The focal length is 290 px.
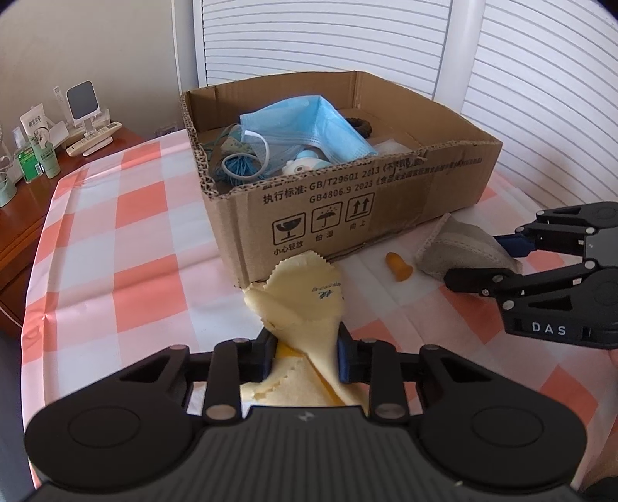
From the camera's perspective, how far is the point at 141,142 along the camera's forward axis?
1.538ft

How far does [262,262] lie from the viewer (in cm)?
17.4

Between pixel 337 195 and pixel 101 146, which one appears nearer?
pixel 337 195

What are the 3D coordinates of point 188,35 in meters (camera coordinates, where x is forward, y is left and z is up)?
(0.651, 0.371, 0.714)

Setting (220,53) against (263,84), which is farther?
(220,53)

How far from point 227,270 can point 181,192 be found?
0.410ft

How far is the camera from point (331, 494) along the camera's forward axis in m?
0.037

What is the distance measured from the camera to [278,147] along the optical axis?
22.9 centimetres

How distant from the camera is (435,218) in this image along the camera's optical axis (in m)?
0.244

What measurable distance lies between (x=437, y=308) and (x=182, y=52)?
988 millimetres

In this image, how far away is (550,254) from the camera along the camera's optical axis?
8.64 inches

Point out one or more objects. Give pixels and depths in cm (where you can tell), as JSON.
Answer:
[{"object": "pink-and-white checked cloth", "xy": [128, 239], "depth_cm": 21.6}, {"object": "small white-and-blue toy", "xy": [303, 164]}, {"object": "pale yellow cleaning cloth", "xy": [305, 294], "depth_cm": 15.0}]

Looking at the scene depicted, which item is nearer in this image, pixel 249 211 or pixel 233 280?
pixel 249 211

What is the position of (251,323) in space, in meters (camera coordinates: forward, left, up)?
(0.175, 0.034, -0.040)

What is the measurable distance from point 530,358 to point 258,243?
0.210 meters

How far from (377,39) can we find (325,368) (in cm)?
55.5

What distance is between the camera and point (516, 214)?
0.842 ft

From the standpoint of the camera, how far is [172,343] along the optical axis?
16.2 centimetres
